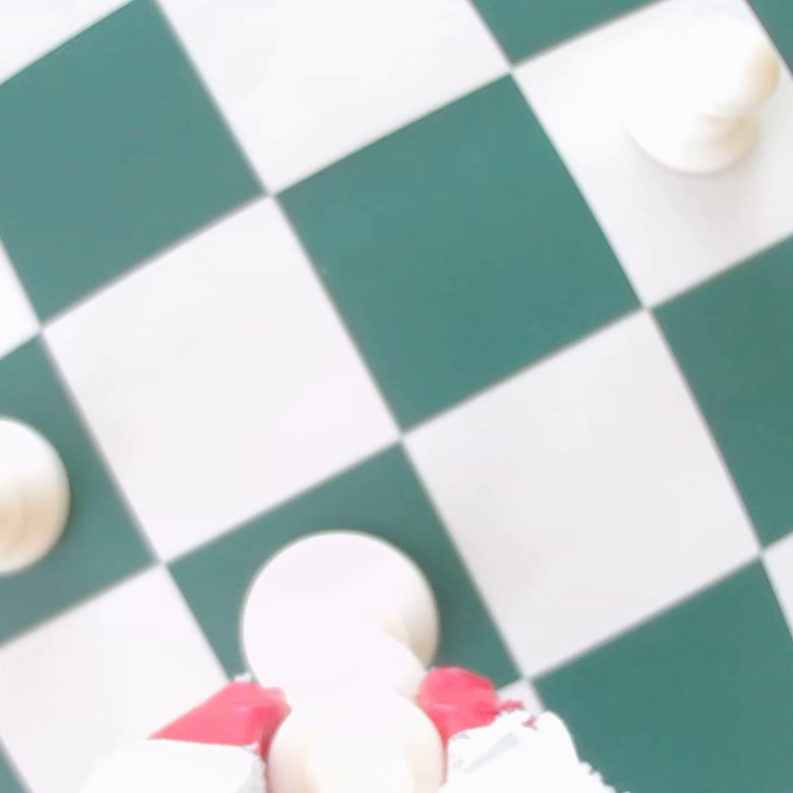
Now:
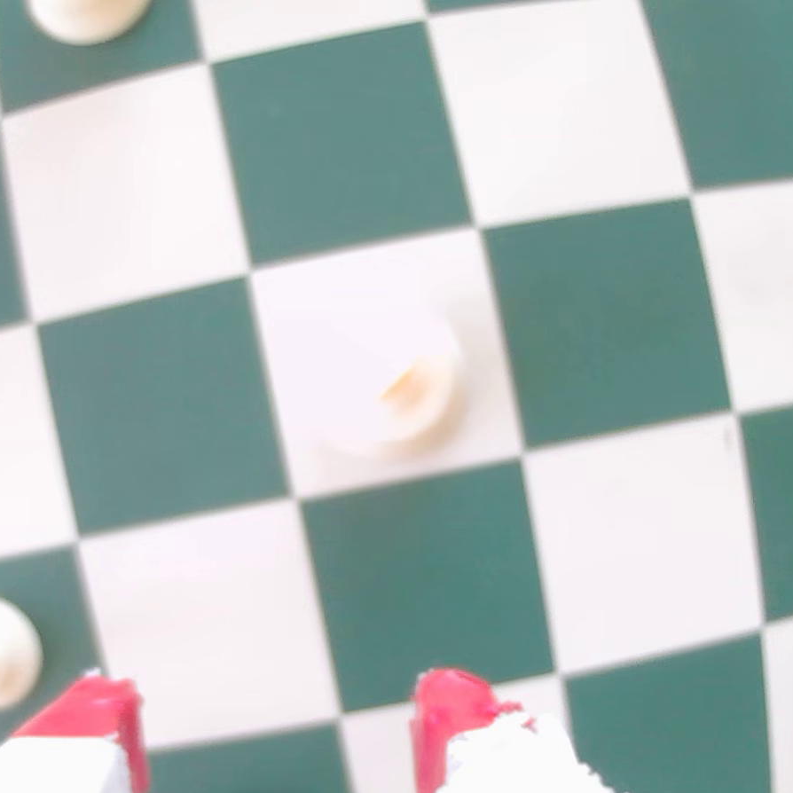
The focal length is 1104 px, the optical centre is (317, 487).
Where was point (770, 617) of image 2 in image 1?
out of view
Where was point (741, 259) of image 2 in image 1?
out of view
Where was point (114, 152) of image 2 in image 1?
[90, 697]
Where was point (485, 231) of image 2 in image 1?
[533, 684]
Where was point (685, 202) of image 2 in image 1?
[754, 567]
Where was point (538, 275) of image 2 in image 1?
[604, 711]
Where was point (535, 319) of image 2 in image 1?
[611, 758]
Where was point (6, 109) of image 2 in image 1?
out of view
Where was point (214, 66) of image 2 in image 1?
[162, 575]
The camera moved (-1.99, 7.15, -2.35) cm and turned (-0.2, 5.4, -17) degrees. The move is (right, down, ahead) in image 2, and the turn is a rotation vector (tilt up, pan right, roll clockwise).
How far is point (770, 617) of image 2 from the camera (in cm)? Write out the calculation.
Match in image 1: out of view, so can't triangulate
Estimated depth ≈ 17.1 cm
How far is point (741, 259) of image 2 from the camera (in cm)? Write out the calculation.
Match in image 1: out of view, so can't triangulate
Estimated depth ≈ 16.5 cm
